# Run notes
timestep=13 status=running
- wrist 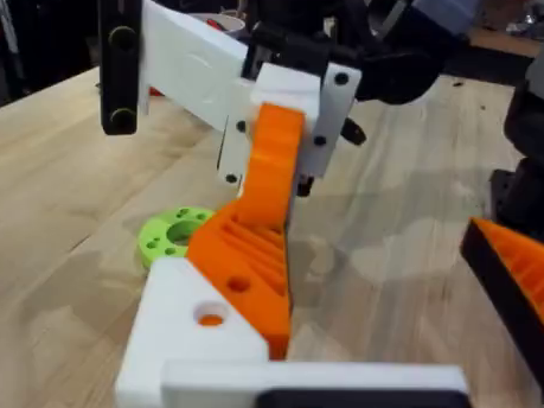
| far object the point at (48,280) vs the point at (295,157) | The point at (48,280). |
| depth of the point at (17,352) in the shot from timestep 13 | 316 millimeters. |
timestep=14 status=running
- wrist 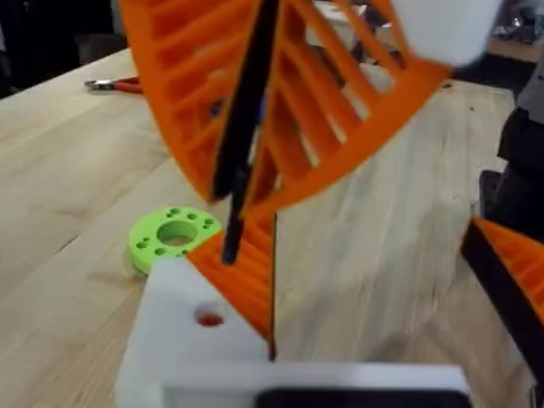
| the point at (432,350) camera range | 344 millimeters. |
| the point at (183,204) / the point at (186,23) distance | 362 millimeters. |
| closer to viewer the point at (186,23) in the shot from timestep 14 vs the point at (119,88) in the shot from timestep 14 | The point at (186,23) in the shot from timestep 14. |
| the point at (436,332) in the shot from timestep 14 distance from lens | 359 millimeters. |
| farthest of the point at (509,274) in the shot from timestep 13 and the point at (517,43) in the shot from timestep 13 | The point at (517,43) in the shot from timestep 13. |
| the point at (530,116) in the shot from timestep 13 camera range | 413 millimeters. |
